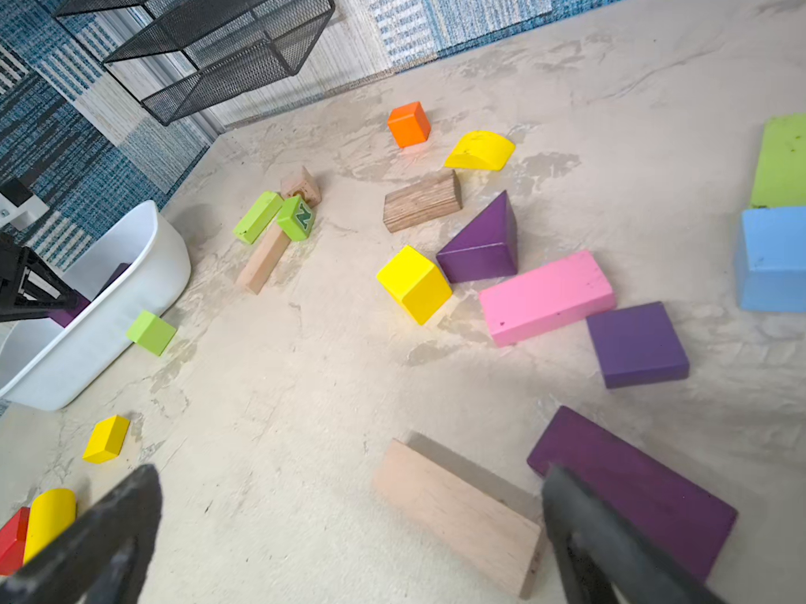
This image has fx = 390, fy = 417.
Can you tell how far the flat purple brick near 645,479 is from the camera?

It's about 14.3 cm away.

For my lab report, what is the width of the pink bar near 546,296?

It's about 3.1 cm across.

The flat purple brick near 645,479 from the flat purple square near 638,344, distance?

Straight line: 5.1 cm.

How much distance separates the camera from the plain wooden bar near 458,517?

16.7 cm from the camera.

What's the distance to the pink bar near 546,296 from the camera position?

Its depth is about 20.2 cm.

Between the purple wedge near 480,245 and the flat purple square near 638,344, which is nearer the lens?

The flat purple square is nearer.

